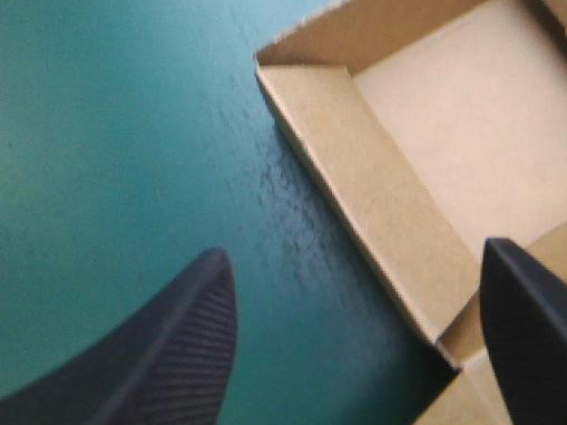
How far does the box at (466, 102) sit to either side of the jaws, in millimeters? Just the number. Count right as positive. 88
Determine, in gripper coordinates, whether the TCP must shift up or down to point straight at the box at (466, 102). down
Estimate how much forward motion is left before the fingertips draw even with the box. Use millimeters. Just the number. 304
